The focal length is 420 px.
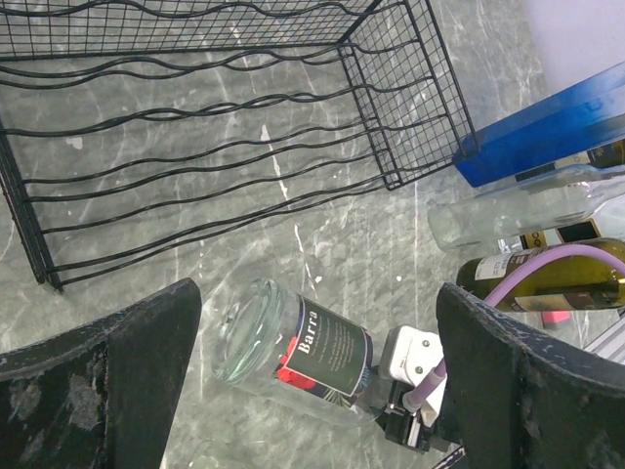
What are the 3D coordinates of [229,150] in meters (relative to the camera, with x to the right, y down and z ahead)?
(-0.084, -0.085, 0.434)

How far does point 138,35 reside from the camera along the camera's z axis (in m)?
0.411

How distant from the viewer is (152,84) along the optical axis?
1.344ft

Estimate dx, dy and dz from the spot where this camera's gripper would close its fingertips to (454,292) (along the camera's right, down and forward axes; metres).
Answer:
(0.042, 0.000, -0.021)

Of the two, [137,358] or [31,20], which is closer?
[137,358]

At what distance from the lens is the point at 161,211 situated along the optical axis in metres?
0.393

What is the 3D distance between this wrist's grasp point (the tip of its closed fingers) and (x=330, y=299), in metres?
0.316

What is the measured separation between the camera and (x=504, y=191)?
0.465m

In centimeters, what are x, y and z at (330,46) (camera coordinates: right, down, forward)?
(2.3, -23.4, 52.4)

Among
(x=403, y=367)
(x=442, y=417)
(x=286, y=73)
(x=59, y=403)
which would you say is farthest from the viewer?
(x=286, y=73)

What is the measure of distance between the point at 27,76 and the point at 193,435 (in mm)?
335

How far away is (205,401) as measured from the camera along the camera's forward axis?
1.249 feet

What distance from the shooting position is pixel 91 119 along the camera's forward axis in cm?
37.8

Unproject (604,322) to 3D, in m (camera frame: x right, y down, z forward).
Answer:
(0.521, 0.157, 0.717)

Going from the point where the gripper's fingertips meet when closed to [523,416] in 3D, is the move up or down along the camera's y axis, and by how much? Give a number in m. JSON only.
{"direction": "down", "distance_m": 0.018}

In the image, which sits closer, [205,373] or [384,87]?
[205,373]

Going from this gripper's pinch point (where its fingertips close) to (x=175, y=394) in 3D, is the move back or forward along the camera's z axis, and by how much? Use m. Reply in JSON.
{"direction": "back", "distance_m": 0.022}

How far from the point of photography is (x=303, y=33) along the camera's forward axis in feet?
1.666

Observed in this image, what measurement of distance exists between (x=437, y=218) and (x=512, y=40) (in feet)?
1.369

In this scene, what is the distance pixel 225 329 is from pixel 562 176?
362 mm

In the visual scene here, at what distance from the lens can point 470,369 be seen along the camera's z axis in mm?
110

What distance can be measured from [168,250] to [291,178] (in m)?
0.151

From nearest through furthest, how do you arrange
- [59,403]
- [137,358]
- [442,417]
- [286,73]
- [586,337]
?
[59,403] < [137,358] < [442,417] < [286,73] < [586,337]

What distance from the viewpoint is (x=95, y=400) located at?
0.274ft

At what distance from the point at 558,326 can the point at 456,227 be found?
0.266 m

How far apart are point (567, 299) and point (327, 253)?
0.260 metres
